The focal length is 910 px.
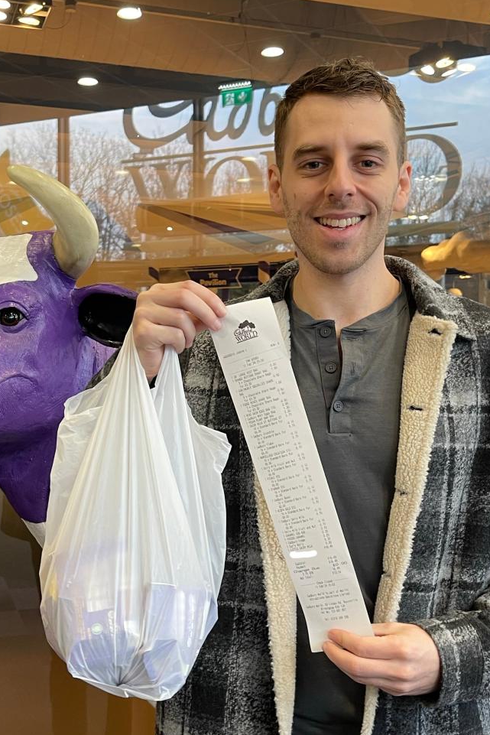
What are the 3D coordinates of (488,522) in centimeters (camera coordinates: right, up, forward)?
(28, -18, 107)

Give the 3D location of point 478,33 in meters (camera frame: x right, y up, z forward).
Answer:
(0.61, 0.87, 2.47)

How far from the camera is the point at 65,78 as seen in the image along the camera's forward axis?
2.06 metres

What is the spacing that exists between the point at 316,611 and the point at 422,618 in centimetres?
13

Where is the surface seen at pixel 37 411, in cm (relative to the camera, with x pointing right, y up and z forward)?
(-35, -7, 154)

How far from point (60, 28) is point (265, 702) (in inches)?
62.4

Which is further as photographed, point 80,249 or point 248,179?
point 248,179

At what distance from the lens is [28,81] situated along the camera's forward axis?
6.64ft

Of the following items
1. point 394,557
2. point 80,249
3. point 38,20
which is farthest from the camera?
point 38,20

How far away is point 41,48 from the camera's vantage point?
6.70ft

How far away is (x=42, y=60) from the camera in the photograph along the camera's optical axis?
6.68 feet

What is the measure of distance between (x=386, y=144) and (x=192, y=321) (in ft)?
0.99

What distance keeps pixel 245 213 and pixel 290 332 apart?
1117mm

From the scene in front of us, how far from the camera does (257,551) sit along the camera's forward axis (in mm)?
1089

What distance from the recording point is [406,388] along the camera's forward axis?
1063 mm

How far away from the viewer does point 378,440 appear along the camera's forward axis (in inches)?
42.2

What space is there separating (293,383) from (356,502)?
16 centimetres

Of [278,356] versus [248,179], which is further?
[248,179]

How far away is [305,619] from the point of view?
3.45 ft

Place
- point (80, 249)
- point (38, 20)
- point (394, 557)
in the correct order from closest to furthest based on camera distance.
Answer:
point (394, 557) → point (80, 249) → point (38, 20)

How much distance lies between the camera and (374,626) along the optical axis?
0.98 metres

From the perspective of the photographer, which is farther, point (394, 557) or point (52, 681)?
point (52, 681)

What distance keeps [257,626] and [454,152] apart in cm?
169
